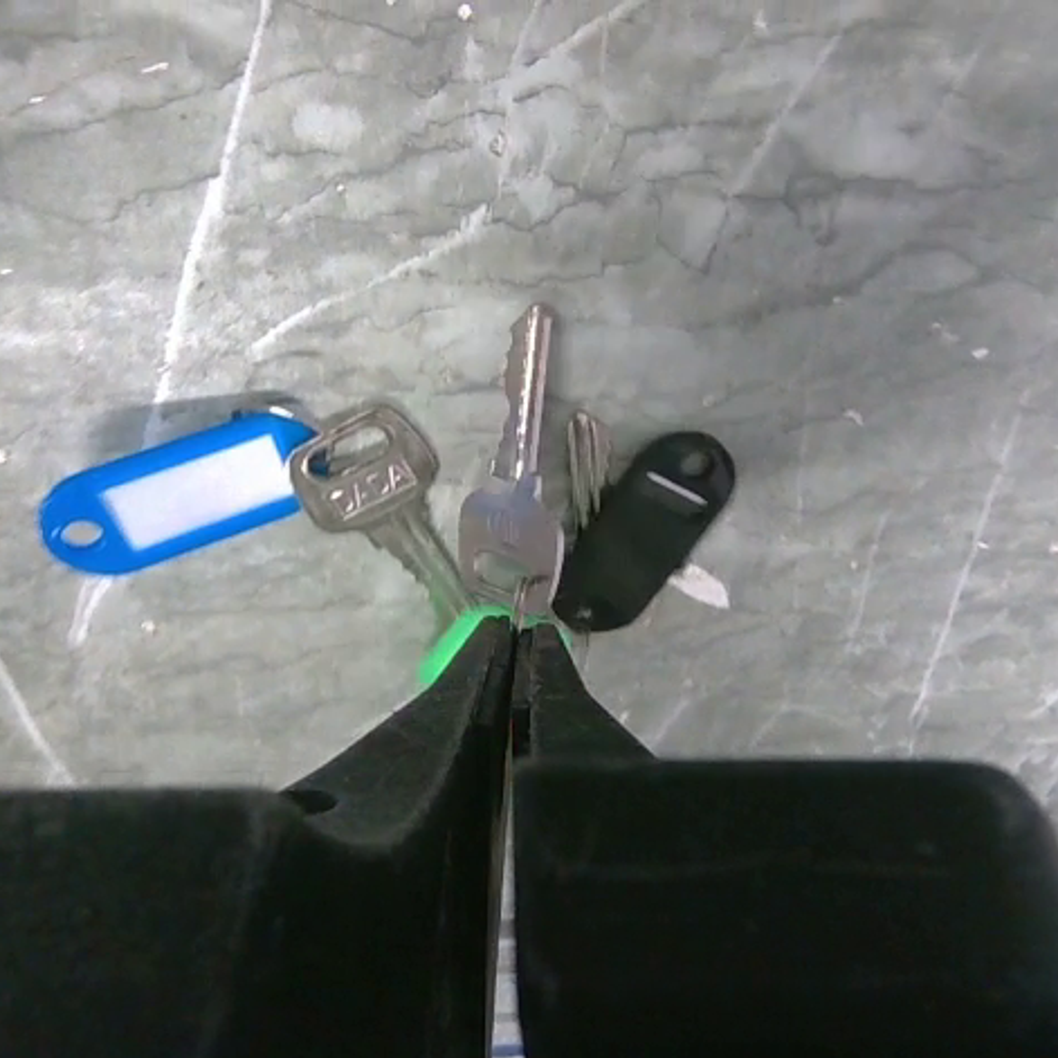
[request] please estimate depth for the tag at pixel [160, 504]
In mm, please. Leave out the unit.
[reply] 154
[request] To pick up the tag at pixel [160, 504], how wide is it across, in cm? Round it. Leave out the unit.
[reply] 2
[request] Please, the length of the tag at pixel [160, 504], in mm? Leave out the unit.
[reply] 42
